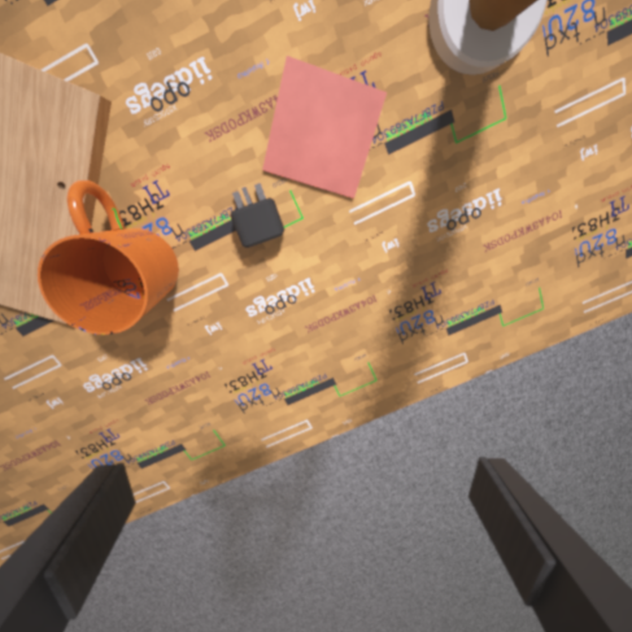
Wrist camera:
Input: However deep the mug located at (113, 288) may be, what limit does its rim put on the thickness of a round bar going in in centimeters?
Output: 8
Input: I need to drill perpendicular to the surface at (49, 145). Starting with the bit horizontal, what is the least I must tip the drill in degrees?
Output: 90
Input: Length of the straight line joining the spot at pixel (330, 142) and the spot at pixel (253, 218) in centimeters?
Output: 10
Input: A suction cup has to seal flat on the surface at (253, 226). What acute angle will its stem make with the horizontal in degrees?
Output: 90
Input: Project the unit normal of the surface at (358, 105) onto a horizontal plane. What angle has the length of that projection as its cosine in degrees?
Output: 90
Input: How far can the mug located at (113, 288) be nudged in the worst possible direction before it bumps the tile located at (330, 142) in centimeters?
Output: 12
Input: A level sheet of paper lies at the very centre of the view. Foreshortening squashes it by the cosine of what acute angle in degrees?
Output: 21
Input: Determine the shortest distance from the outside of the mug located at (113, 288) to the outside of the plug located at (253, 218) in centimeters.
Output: 7
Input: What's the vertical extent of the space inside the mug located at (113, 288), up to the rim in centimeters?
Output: 8
